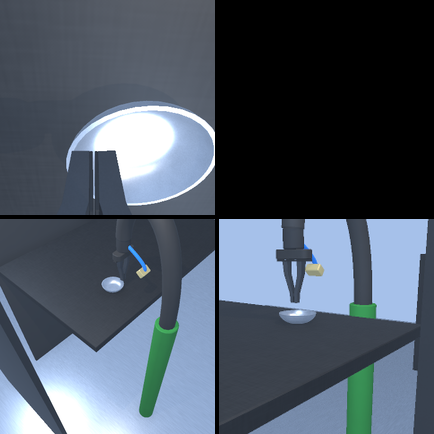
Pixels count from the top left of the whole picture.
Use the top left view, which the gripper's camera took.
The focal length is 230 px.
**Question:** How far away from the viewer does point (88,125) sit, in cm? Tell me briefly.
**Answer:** Estimated at 13.0 centimeters.

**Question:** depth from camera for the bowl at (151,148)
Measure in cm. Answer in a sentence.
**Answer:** It's roughly 17.5 centimeters from the lens.

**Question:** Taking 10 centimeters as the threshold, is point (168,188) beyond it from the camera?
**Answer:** yes

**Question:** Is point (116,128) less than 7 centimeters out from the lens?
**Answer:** no

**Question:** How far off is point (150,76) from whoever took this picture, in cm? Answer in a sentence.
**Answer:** The depth is 14.1 centimeters.

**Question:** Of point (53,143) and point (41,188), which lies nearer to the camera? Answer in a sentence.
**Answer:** Pretty sure it's point (53,143).

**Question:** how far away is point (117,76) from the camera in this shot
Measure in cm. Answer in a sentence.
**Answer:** The camera is 14.0 centimeters from point (117,76).

